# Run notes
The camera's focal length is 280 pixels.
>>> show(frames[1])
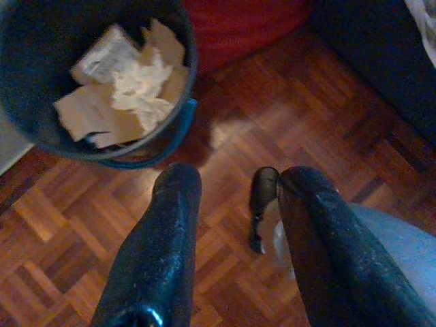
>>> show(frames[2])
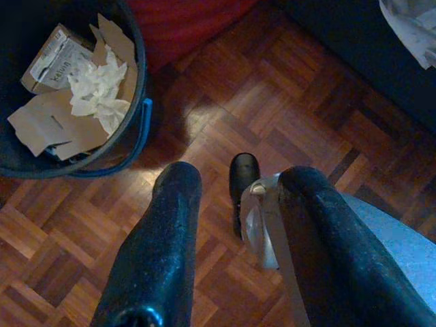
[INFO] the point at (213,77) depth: 25.2 in
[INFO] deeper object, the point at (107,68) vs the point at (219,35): the point at (219,35)
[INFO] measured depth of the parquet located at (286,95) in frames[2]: 25.1 in
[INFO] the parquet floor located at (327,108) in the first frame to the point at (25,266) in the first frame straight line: 32.7 in
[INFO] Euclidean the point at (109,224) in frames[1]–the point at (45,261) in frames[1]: 7.3 in
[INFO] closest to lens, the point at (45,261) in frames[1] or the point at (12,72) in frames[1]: the point at (12,72) in frames[1]
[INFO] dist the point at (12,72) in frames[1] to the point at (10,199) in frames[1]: 15.9 in
